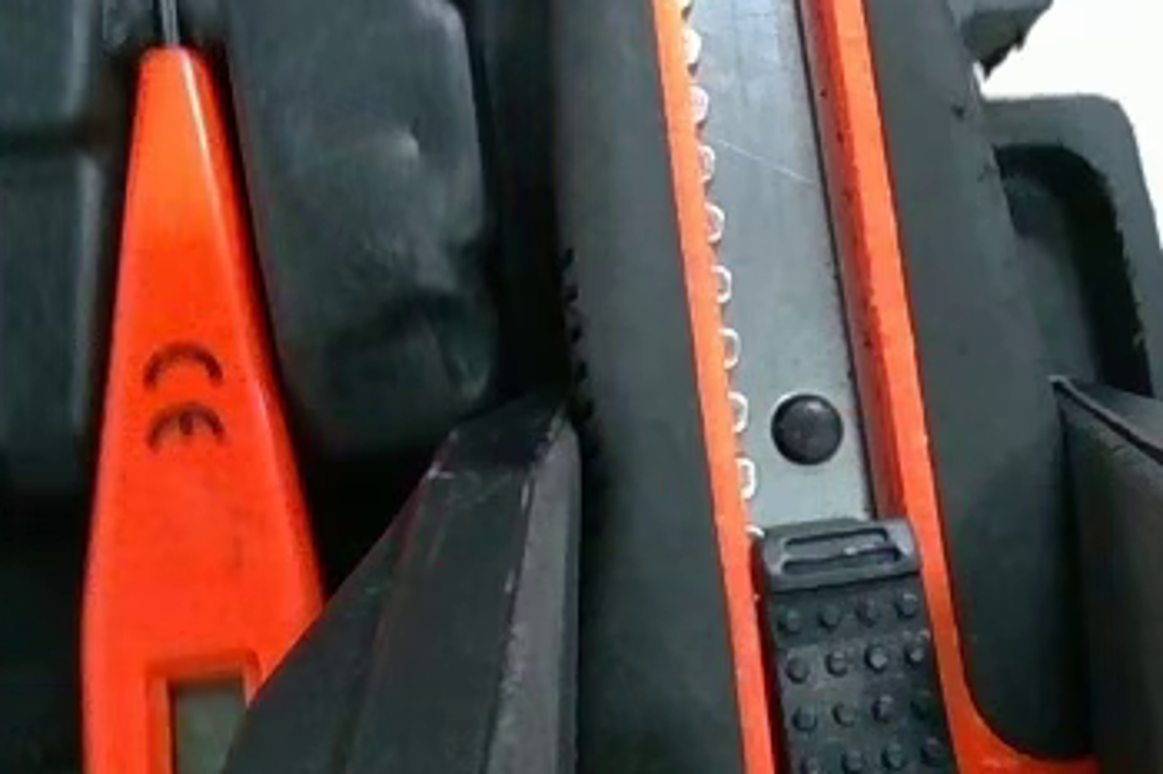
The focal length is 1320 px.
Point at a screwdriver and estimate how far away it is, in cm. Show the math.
Location: (204, 573)
Edge pixels: (102, 464), (297, 479)
Size in the image = √((297 - 102)² + (479 - 464)²) = 196 px
Real size ≈ 1.4 cm
Depth = focal length · real size / size in the image = 1320 · 1.4 / 196 = 9.4 cm
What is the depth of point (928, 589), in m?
0.094
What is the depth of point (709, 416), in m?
0.097
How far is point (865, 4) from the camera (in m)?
0.110
